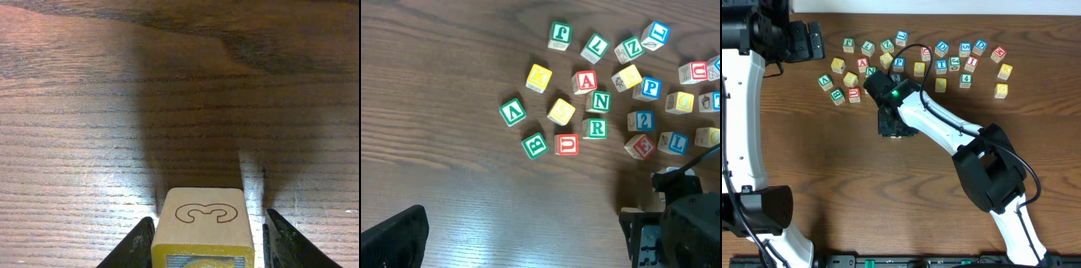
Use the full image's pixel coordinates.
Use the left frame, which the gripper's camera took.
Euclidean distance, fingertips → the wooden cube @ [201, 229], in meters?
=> About 0.018 m.
